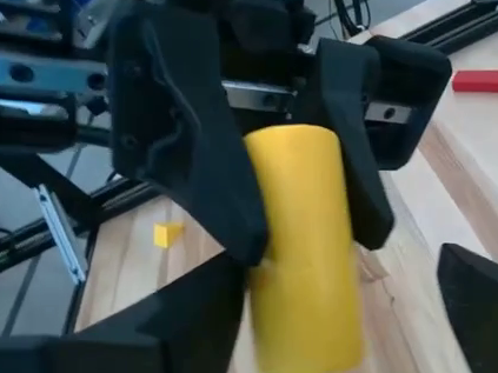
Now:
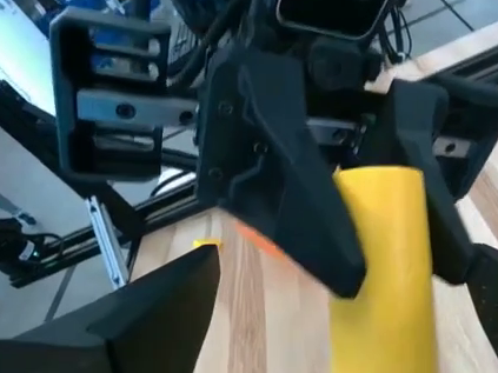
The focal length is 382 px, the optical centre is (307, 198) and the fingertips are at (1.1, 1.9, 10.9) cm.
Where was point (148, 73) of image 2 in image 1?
[48, 31]
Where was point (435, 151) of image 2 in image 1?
[369, 115]
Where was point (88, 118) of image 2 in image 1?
out of view
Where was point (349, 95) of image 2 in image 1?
[279, 58]
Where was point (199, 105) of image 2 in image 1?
[106, 66]
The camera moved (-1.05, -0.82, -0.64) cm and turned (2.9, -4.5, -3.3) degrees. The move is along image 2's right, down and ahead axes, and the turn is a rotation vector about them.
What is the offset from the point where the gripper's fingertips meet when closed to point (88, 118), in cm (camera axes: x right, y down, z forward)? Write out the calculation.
Same point in image 1: out of view, so can't triangulate
Estimated depth ≈ 12.5 cm
Right of the camera = (x - centre x) * depth / focal length = (88 - 307) * 12.5 / 382 = -7.2 cm
Down from the camera = (y - centre y) * depth / focal length = (118 - 198) * 12.5 / 382 = -2.6 cm
From the fingertips = (right, down, depth) - fingertips = (-7.2, -2.6, 12.5) - (1.1, 1.9, 10.9) = (-8.3, -4.5, 1.6) cm
Between the fingers? no
